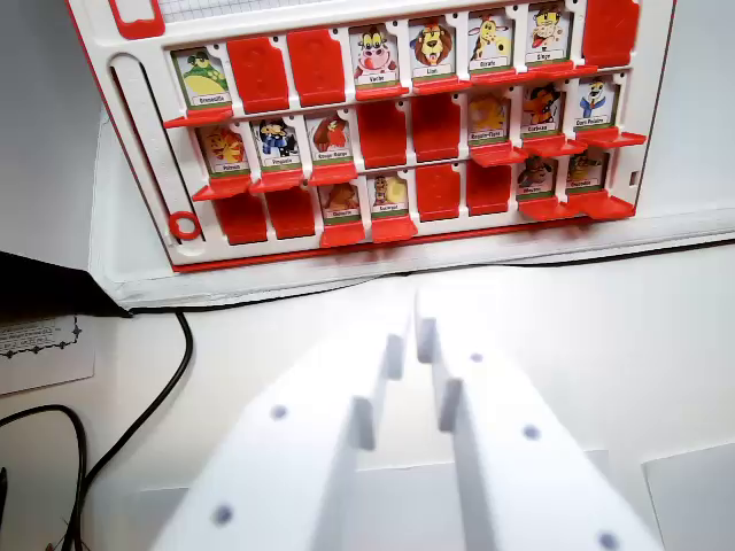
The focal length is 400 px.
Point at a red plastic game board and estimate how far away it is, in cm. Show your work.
Position in the image: (379, 126)
Edge pixels: (120, 135), (645, 135)
Span in pixels = 645 - 120 = 525 px
True span ~ 29.6 cm
Depth = focal length * true span / span in pixels = 400 * 29.6 / 525 = 22.6 cm
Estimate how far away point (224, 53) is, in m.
0.212
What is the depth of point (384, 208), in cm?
26.2
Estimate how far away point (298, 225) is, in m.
0.260
